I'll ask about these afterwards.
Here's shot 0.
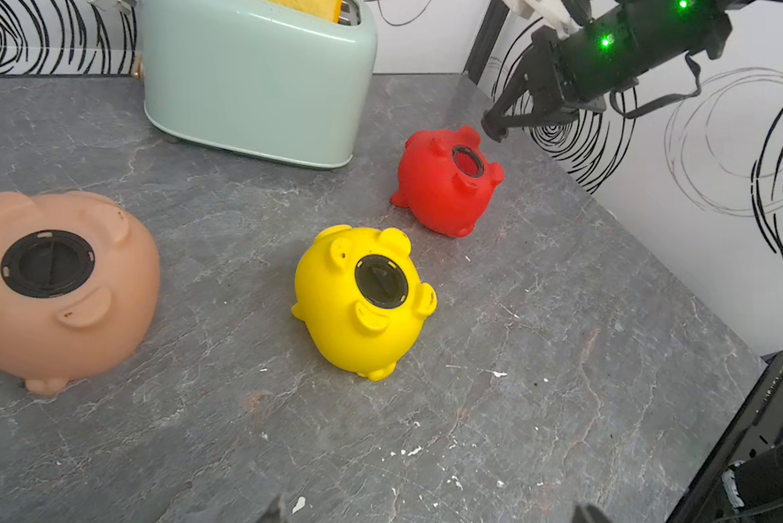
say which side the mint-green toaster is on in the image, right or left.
Left.
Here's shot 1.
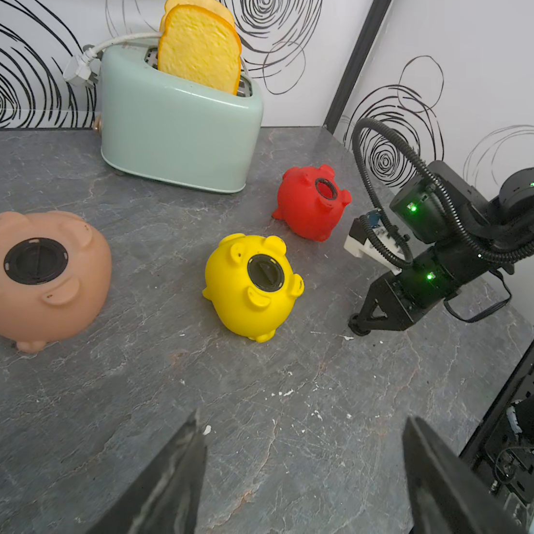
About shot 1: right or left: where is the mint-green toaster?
Left.
